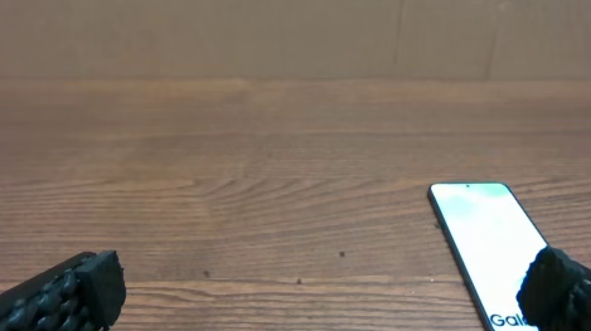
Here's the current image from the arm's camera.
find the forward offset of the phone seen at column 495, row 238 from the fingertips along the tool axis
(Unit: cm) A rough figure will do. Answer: 18
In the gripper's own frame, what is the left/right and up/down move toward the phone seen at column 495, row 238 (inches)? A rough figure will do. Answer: 6 to the right, then 6 down
